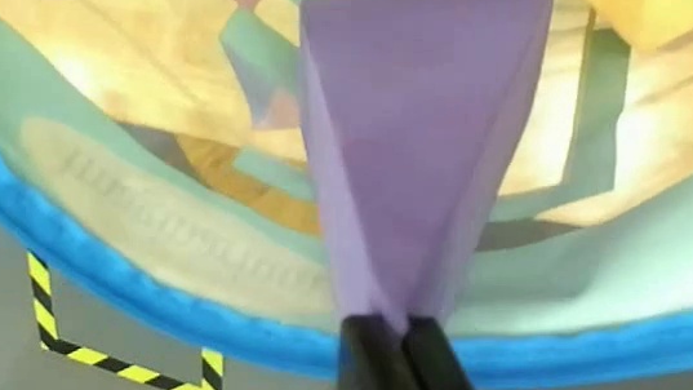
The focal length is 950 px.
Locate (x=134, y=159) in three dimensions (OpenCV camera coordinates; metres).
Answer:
(-0.056, -0.009, 0.246)

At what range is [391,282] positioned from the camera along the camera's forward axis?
0.160 meters

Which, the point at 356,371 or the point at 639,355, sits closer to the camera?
the point at 356,371

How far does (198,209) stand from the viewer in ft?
0.803

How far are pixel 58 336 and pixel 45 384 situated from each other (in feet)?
0.623

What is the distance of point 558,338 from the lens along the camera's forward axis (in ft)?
0.681

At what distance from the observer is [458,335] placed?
19.8cm

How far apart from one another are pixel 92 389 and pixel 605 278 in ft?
7.041

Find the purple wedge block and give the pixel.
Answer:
(421, 123)

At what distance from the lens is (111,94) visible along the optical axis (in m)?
0.253

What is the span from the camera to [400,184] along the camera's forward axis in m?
0.164

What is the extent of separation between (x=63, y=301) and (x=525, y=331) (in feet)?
6.507

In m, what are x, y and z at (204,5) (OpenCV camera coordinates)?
(-0.044, -0.058, 0.294)

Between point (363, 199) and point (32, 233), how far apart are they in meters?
0.097

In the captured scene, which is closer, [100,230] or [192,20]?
[100,230]

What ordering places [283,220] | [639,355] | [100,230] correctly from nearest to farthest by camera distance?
[639,355] → [100,230] → [283,220]

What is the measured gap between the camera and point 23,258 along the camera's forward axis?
203.1cm

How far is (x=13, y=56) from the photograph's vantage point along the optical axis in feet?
0.769
